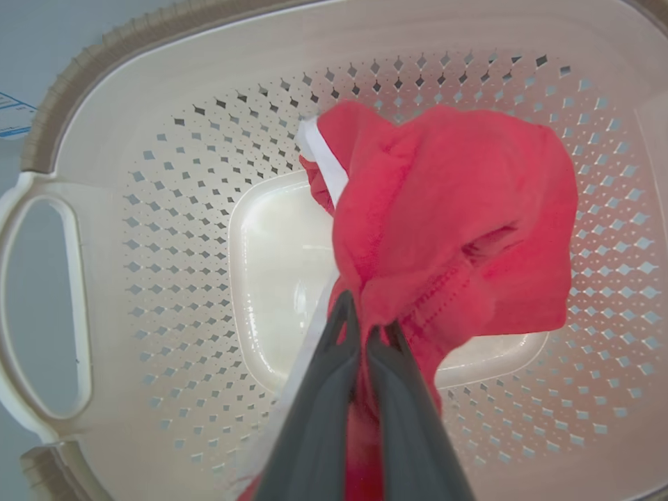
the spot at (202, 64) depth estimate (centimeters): 16.5
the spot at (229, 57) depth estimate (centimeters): 16.4
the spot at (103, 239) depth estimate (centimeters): 17.8
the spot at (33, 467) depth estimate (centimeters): 12.4
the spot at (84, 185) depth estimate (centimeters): 16.9
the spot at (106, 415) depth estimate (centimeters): 15.7
